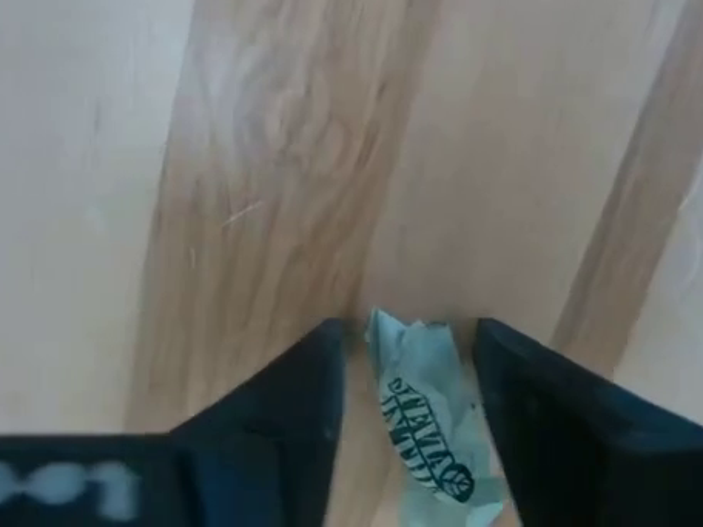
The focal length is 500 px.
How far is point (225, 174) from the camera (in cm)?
9.9
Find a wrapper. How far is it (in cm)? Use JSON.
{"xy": [423, 412], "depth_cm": 9.6}
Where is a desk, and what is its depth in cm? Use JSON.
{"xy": [60, 204], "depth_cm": 10.3}
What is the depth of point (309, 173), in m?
0.10
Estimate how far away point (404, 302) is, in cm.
10.3
